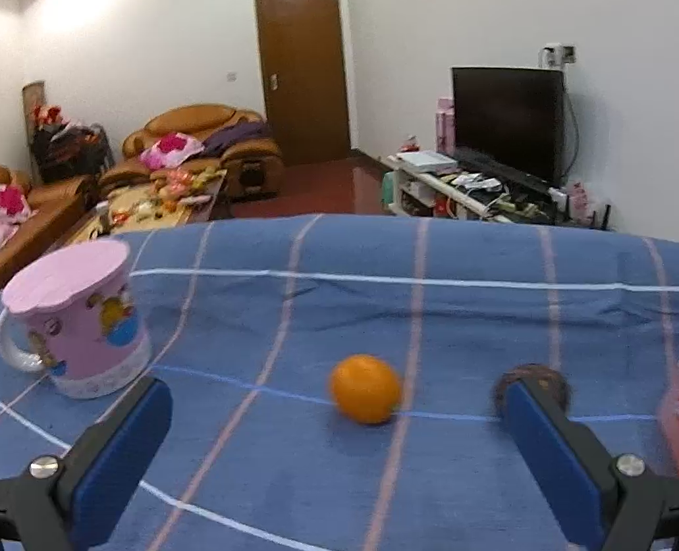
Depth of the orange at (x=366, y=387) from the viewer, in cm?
about 20.4 cm
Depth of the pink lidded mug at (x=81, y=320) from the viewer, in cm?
about 21.0 cm
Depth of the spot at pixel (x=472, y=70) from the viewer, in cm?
about 163.5 cm
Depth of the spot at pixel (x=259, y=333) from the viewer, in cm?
about 27.9 cm
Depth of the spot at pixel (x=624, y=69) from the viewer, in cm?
about 97.8 cm
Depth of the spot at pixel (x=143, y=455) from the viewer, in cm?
about 8.4 cm
